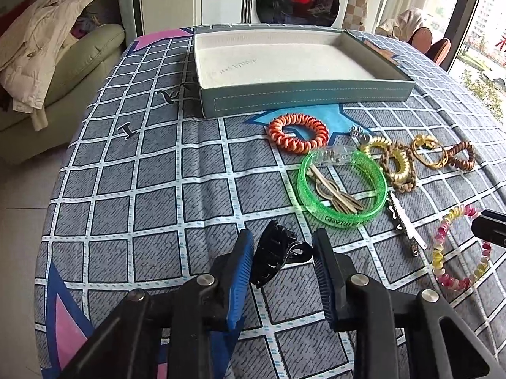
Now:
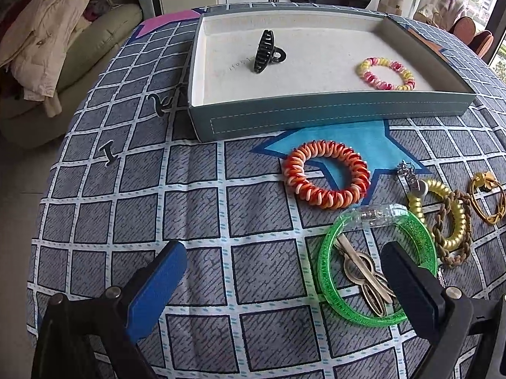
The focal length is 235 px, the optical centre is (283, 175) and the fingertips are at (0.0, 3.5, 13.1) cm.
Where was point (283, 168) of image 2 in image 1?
[267, 131]
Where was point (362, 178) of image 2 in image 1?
[323, 133]
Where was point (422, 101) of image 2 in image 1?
[368, 87]
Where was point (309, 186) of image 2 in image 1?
[286, 137]
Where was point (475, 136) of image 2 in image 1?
[417, 114]
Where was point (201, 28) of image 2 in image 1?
[195, 43]
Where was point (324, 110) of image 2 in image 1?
[294, 94]
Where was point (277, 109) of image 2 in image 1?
[261, 92]
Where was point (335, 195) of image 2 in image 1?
[305, 143]
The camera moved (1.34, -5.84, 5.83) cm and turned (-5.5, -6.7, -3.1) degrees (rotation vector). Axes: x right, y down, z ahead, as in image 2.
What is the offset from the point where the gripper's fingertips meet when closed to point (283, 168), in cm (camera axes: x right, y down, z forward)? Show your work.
Match in image 1: (267, 131)
Lens distortion: small
Without the rotation = (267, 131) rotated by (5.5, 6.7, 3.1) degrees = (298, 107)
Parallax in y = 107 - 168 = -61 px
Pixels from centre = 107 - 175 = -68 px
Depth = (focal length * move down - pixels from centre * move ahead) / parallax = (235 * (-5.84) - (-68) * 5.83) / (-61) = (-1372.4 - (-396.44)) / (-61) = -975.96 / (-61) = 16.0 cm
Right of the camera = (x - centre x) * depth / focal length = (283 - 283) * 16.0 / 235 = 0.0 cm
Down from the camera = (y - centre y) * depth / focal length = (168 - 175) * 16.0 / 235 = -0.5 cm
From the fingertips = (right, down, depth) - fingertips = (0.0, -0.5, 16.0) - (0.0, 3.5, 13.1) = (0.0, -4.0, 2.9) cm
If I closed now, would that point be between the fingertips? no
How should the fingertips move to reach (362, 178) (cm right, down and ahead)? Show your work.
Match in image 1: (323, 133)
Lens distortion: small
Without the rotation = (323, 133) rotated by (5.5, 6.7, 3.1) degrees = (356, 111)
Parallax in y = 111 - 178 = -67 px
Pixels from centre = 111 - 175 = -64 px
Depth = (focal length * move down - pixels from centre * move ahead) / parallax = (235 * (-5.84) - (-64) * 5.83) / (-67) = (-1372.4 - (-373.12)) / (-67) = -999.28 / (-67) = 14.9 cm
Right of the camera: about 5.2 cm
Down from the camera: about 0.2 cm
From the fingertips = (right, down, depth) - fingertips = (5.2, 0.2, 14.9) - (0.0, 3.5, 13.1) = (5.2, -3.3, 1.8) cm
If I closed now, would that point be between the fingertips? no
